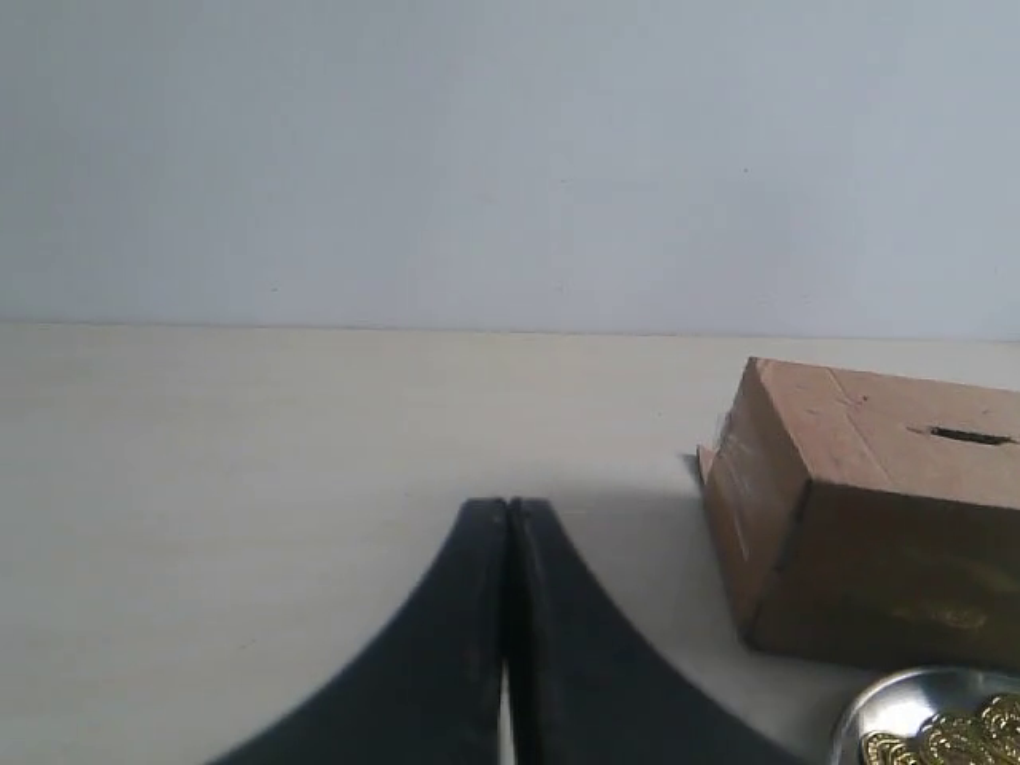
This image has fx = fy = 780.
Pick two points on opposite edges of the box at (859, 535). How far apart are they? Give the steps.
Actual size ~ 16.2 cm
Endpoints: (859, 372), (859, 666)
Apparent size = 666 - 372 = 294 px
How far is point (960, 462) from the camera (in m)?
0.383
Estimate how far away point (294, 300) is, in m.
0.669
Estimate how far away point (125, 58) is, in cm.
56.1
